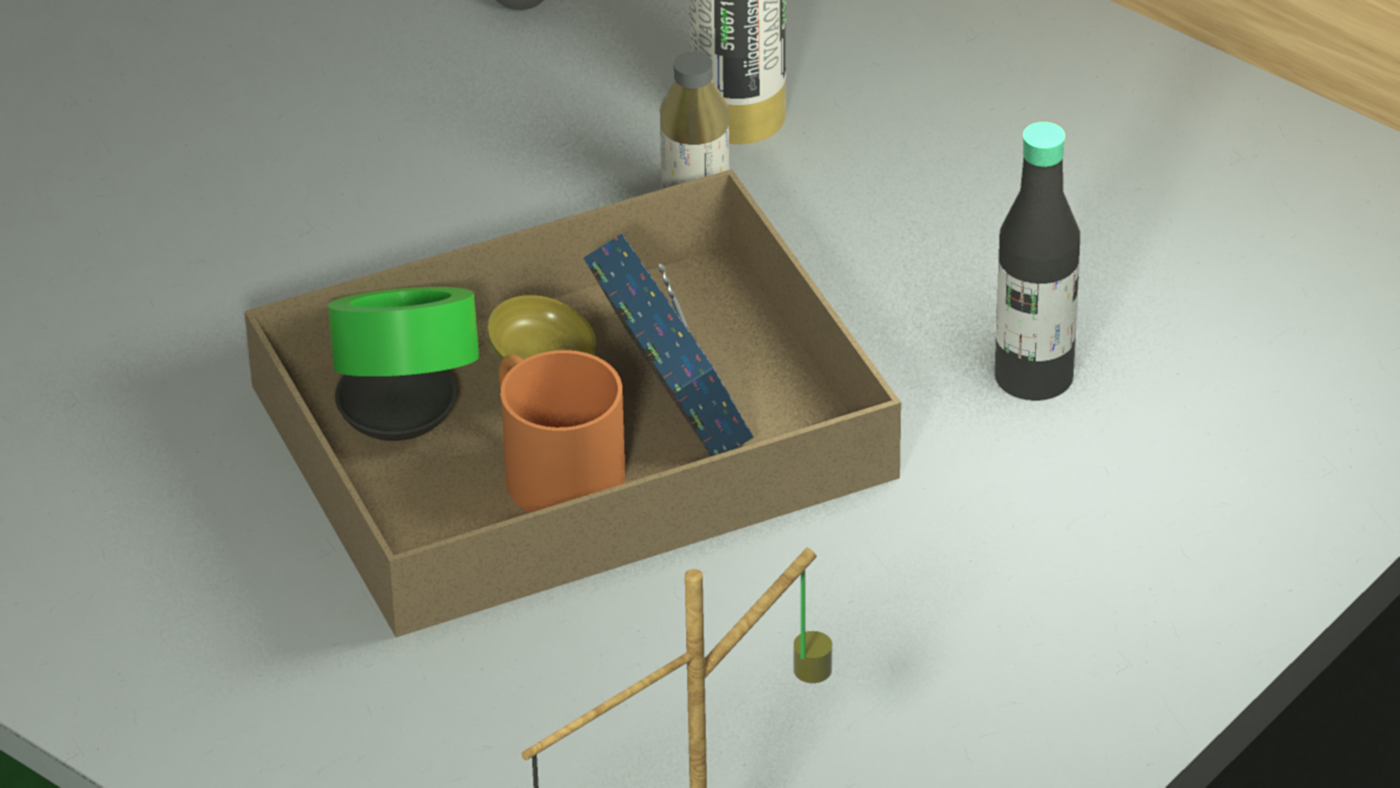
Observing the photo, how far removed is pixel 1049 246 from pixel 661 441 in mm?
325

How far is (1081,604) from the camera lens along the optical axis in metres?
3.45

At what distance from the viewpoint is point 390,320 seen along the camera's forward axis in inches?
138.47

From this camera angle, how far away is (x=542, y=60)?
3.94m

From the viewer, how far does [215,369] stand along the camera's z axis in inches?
143.90

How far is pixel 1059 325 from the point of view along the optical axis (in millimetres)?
3570

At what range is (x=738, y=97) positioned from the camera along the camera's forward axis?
3820mm

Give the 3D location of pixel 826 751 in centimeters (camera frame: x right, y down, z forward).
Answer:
(8.8, 24.9, 334.2)

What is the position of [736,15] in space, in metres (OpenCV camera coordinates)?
(0.029, -0.297, 3.766)

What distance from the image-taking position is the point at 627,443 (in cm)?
358.0

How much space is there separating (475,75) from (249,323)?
426 mm

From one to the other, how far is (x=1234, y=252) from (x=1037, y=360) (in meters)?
0.24

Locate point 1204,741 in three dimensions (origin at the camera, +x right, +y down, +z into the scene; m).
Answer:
(0.351, 0.242, 3.344)

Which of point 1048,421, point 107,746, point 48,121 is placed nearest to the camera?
point 107,746

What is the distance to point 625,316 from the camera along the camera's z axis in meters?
3.56

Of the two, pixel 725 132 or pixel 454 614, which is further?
pixel 725 132

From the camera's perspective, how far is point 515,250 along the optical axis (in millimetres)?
3660

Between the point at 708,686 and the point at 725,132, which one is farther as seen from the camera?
the point at 725,132

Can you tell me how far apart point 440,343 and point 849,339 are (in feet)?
0.99

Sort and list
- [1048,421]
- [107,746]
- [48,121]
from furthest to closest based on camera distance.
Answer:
1. [48,121]
2. [1048,421]
3. [107,746]

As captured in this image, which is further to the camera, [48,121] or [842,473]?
[48,121]

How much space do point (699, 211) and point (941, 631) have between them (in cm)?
45.6

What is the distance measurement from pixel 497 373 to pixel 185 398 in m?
0.24
